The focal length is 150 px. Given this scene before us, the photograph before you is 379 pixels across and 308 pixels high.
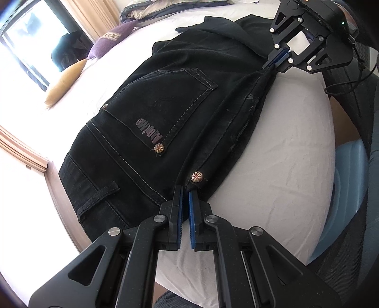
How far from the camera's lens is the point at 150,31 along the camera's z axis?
65.5 cm

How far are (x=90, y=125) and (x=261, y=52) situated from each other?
333 mm

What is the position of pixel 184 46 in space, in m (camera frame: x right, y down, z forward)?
(-0.005, -0.222, 0.247)

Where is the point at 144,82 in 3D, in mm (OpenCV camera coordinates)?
(-64, -108, 202)

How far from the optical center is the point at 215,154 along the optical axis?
155mm

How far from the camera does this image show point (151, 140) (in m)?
0.177

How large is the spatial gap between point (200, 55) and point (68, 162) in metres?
0.279

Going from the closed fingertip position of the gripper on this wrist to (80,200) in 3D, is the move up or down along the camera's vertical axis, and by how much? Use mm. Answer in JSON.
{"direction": "down", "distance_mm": 28}

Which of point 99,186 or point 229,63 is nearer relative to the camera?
point 99,186

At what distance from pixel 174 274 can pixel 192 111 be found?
0.206 m

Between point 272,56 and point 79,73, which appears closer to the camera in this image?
point 272,56

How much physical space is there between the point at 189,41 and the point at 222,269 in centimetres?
37.3

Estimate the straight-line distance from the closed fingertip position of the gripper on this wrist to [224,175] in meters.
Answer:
0.058

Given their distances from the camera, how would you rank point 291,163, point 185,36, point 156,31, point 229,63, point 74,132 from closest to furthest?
point 291,163 → point 229,63 → point 185,36 → point 74,132 → point 156,31

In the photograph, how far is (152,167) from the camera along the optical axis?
165 millimetres

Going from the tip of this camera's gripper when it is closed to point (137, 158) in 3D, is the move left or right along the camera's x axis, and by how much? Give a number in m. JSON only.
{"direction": "left", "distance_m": 0.059}

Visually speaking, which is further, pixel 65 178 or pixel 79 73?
pixel 79 73

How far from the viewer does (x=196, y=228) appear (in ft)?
0.244

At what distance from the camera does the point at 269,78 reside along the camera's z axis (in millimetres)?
191

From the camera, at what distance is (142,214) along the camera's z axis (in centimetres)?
14.2

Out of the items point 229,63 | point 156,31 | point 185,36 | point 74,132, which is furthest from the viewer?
point 156,31

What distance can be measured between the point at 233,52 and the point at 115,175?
0.290 meters

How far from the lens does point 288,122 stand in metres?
0.164

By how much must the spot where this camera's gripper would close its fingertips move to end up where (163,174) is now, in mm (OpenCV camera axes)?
(-25, -10, 29)

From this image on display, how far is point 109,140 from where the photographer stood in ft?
0.579

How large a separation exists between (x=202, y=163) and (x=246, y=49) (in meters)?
0.257

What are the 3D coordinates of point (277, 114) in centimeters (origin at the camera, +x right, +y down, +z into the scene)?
(13.0, -5.4, 17.4)
